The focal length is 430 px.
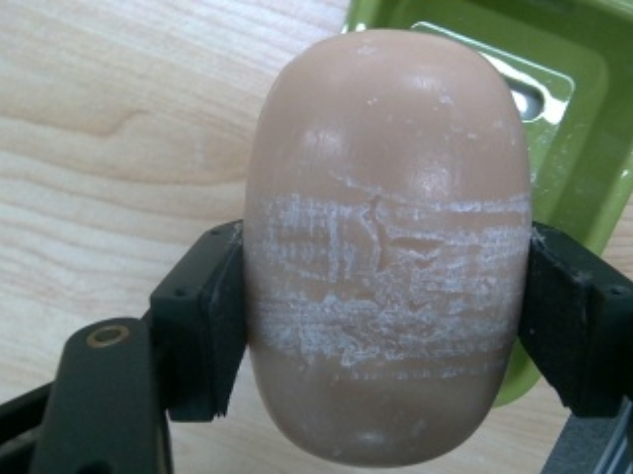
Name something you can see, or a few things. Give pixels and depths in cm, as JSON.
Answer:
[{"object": "green dish", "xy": [608, 89], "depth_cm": 12.7}]

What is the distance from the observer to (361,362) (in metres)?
0.073

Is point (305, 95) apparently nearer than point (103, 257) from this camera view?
Yes

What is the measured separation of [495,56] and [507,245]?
94 mm

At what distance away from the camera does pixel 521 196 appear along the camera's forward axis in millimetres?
70

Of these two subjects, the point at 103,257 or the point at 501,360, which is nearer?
the point at 501,360

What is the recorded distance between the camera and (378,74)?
0.065 meters

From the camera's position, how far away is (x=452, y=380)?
74mm

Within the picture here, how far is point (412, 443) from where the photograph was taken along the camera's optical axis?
76 millimetres

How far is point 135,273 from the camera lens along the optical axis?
6.80 inches

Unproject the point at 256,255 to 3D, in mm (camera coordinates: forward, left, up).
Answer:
(77, 10, -3)

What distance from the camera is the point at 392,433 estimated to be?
0.246 ft

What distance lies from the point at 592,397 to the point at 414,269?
0.037 meters

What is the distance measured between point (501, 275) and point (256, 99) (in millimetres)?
113

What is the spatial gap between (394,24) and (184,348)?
0.362ft

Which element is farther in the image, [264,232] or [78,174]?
[78,174]

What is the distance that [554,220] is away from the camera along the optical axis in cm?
13.7

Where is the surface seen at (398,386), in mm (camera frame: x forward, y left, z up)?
(73, -14, -26)
